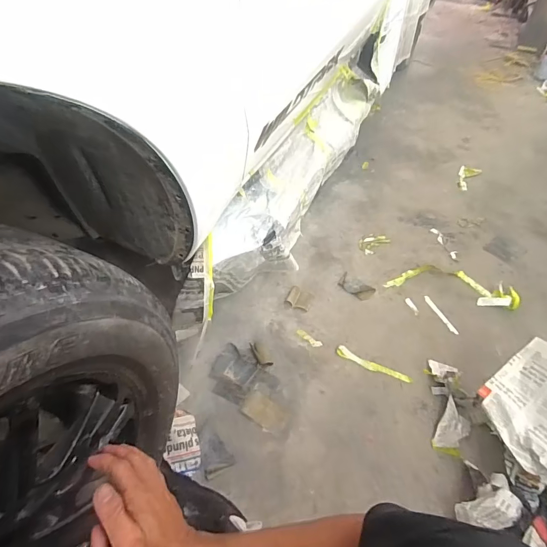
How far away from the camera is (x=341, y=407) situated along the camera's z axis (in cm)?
96.6

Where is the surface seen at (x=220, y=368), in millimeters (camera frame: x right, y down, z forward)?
(-140, 254, 1024)

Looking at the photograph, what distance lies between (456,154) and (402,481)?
171.0 cm

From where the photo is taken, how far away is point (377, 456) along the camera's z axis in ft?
2.882

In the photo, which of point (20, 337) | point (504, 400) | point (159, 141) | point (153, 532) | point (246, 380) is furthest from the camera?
point (246, 380)

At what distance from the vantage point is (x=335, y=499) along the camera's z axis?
829mm

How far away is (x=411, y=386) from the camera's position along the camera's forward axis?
1.036 metres

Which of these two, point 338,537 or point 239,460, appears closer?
point 338,537

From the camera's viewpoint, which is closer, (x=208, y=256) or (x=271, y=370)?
(x=208, y=256)

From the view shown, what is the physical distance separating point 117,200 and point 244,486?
25.64 inches

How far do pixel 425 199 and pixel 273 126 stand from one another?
1.141 m

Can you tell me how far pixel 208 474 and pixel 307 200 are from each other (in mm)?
740

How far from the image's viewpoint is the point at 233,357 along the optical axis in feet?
3.459

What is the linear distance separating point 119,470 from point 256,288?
0.870m

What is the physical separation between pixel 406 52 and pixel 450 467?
2.209 meters

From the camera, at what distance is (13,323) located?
0.332 m

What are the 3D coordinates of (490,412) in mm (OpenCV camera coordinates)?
(455, 291, 803)

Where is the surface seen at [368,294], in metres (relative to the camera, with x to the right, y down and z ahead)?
(0.308, 0.069, 1.246)

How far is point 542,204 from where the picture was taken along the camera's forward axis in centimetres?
170.1

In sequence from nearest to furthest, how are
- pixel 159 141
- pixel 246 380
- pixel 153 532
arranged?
1. pixel 153 532
2. pixel 159 141
3. pixel 246 380

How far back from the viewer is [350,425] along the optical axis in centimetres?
93.1

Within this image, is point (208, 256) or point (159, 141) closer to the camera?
point (159, 141)

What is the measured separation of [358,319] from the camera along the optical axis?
1177mm
